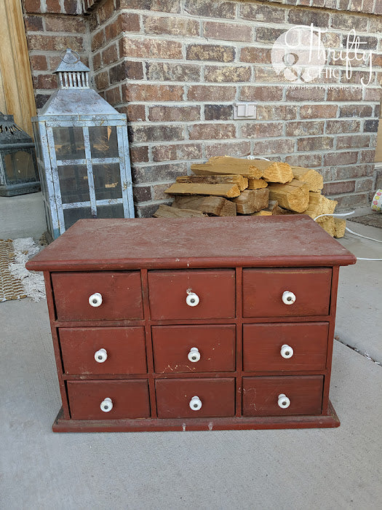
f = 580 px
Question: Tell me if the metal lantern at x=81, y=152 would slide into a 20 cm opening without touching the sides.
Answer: no

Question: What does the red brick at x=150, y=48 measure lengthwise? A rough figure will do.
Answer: 23 cm

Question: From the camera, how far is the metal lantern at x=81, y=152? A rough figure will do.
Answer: 211 cm

